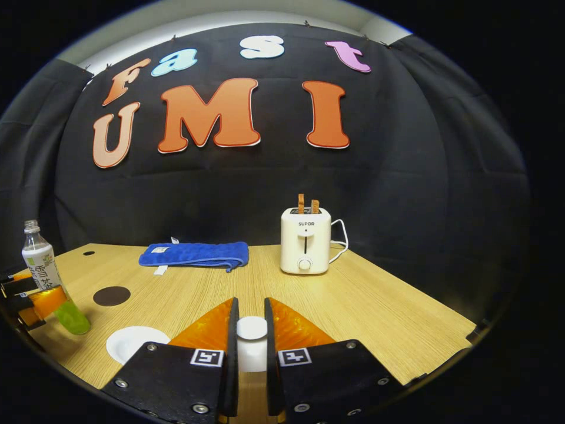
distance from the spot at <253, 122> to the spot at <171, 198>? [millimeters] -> approximately 405 millimeters
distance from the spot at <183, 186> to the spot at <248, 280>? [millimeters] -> approximately 409 millimeters
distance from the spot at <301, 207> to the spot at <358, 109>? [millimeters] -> approximately 491 millimeters
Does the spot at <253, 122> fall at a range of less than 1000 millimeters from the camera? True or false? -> true
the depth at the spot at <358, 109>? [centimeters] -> approximately 57.2 centimeters
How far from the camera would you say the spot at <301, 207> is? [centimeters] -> approximately 48.9 centimeters
